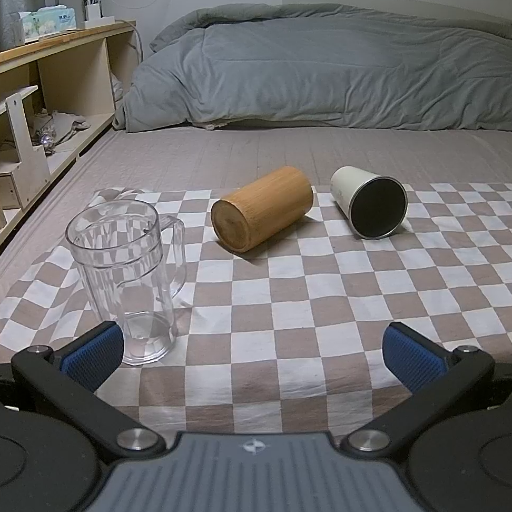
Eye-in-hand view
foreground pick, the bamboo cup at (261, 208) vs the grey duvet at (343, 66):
the bamboo cup
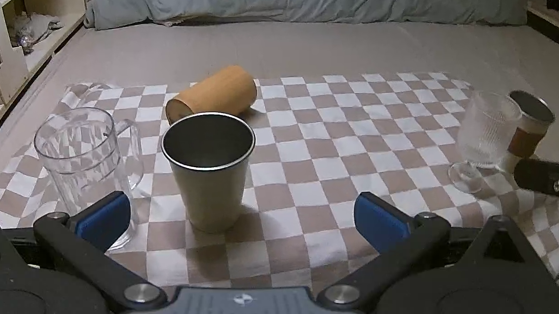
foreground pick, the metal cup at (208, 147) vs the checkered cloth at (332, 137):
the metal cup
